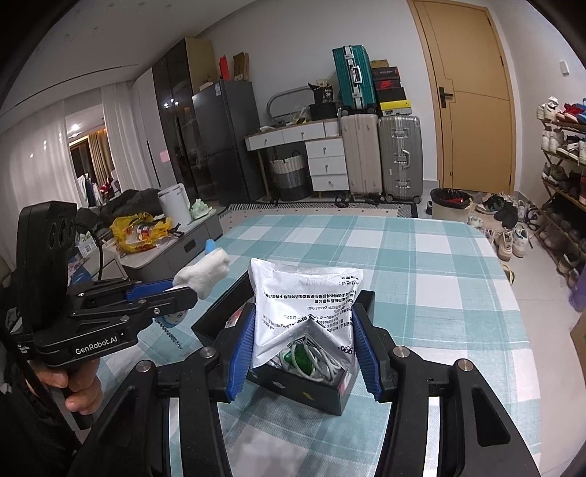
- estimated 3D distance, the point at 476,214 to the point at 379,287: 163 centimeters.
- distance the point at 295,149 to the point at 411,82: 144 centimeters.
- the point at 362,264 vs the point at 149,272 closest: The point at 362,264.
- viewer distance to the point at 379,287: 34 centimeters.
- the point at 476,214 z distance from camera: 136 centimeters.
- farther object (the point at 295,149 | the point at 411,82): The point at 295,149.
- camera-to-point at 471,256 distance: 35 centimeters.
